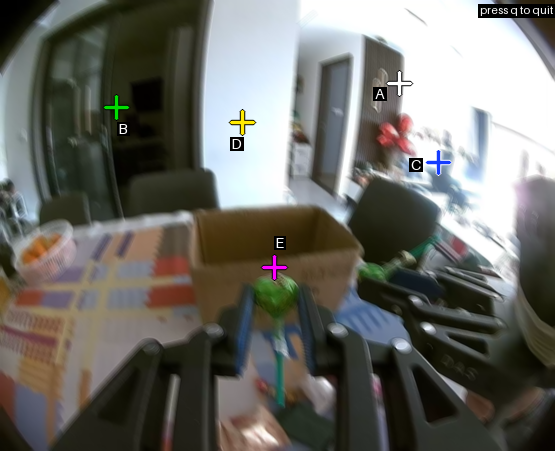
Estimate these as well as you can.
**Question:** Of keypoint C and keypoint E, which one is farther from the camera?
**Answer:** It's keypoint C.

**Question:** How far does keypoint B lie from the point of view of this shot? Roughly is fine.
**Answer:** Roughly 2.19 meters.

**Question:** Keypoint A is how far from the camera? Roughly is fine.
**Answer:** Close to 1.87 meters.

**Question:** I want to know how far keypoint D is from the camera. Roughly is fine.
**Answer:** Looks like 1.22 meters.

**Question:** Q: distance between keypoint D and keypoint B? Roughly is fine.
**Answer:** It comes to 2.81 meters.

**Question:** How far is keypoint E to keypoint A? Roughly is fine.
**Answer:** It comes to 3.04 meters.

